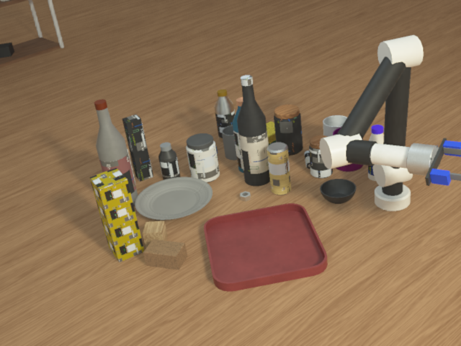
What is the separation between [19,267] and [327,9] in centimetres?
215.9

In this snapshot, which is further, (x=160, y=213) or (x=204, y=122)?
(x=204, y=122)

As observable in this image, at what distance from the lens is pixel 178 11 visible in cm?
334.8

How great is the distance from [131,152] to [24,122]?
729 millimetres

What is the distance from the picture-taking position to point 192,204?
1.58 meters

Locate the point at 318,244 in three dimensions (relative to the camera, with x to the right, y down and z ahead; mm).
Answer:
(200, 161, 1354)

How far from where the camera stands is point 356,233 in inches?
54.83

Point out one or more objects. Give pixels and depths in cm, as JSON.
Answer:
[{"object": "plate", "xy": [173, 198], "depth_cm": 162.1}, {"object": "jar", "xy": [289, 127], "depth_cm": 170.6}]

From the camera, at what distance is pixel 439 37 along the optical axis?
8.114ft

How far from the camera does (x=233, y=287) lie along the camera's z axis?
1268mm

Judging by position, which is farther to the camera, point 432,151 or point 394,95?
point 394,95

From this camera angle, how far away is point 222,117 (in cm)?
183.4

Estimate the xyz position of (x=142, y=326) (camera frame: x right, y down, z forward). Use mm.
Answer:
(-178, 312, 1213)

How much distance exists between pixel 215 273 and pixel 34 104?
1382mm

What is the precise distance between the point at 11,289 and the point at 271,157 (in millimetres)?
698

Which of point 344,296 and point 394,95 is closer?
point 344,296

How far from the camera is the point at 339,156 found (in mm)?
1200

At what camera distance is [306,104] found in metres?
2.06
